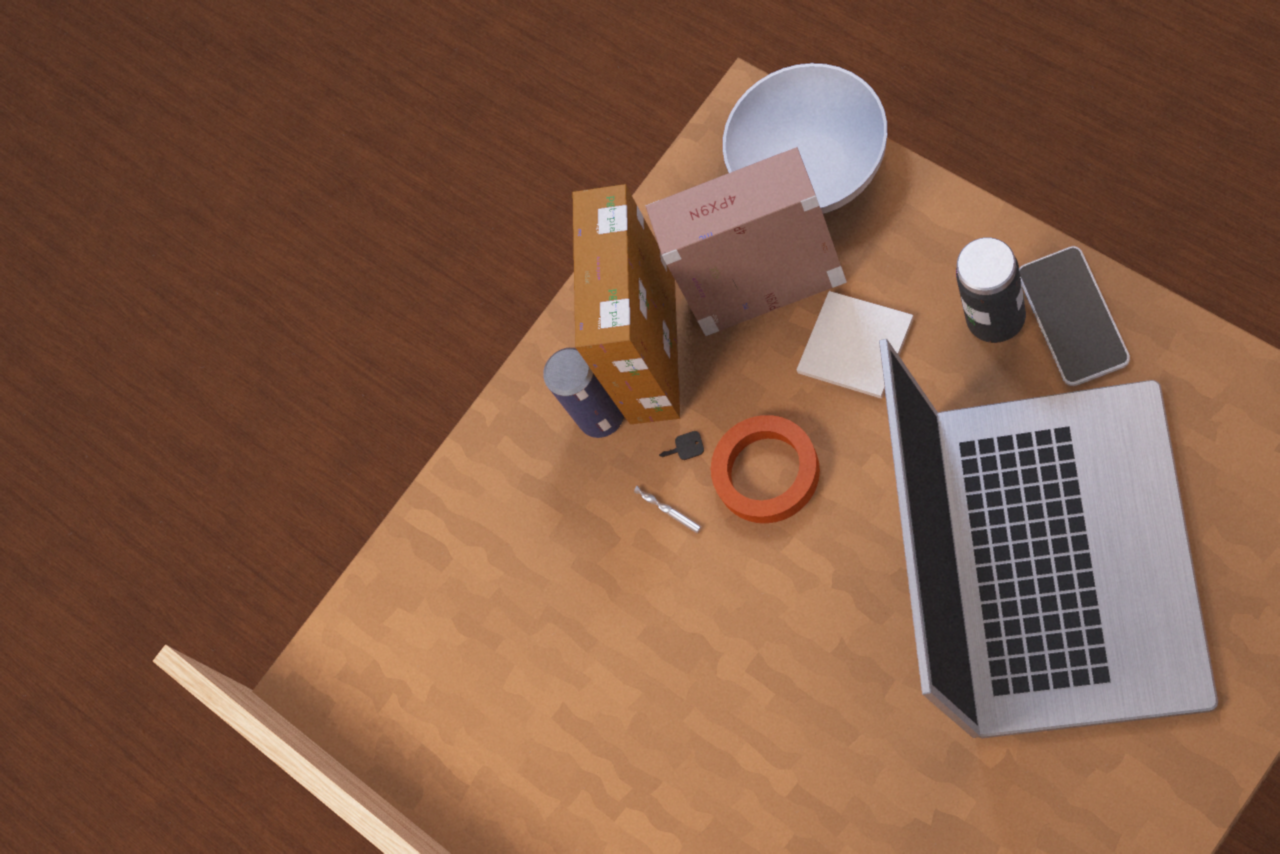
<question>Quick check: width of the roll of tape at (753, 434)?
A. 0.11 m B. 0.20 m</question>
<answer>A. 0.11 m</answer>
